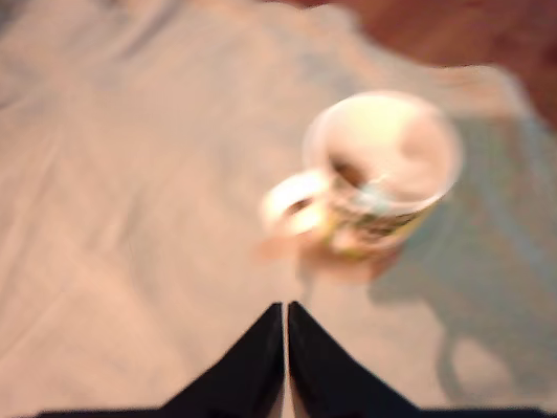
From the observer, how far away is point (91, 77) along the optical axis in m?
0.378

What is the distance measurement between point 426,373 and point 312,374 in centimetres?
22.3

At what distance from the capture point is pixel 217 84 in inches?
15.16

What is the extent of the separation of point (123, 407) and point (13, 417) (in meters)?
0.059

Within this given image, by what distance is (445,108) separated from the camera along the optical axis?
38.0 centimetres

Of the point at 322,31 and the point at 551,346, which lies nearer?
the point at 551,346

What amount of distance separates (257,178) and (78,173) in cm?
12.8

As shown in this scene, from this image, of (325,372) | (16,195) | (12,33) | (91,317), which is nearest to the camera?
(325,372)

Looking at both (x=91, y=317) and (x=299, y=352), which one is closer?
(x=299, y=352)

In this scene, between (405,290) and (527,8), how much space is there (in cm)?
32.9

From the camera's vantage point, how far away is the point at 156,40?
1.318ft

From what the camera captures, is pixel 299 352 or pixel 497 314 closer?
pixel 299 352

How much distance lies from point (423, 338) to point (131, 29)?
335 millimetres

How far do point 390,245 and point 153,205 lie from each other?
0.530 ft

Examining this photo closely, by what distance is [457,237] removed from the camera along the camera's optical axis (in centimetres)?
33.1

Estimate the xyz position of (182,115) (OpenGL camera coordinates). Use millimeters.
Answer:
(-75, 73, -367)

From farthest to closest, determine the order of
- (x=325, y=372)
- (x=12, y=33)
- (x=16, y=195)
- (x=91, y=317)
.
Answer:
(x=12, y=33), (x=16, y=195), (x=91, y=317), (x=325, y=372)

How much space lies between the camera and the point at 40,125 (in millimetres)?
352

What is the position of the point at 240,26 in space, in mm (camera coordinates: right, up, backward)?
(-33, 159, -413)

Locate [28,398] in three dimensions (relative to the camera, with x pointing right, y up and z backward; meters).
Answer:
(-0.139, -0.106, -0.260)

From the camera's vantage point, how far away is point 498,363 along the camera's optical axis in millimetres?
290

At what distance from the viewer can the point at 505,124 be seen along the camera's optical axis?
36.4 cm

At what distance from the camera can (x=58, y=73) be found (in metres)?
0.378
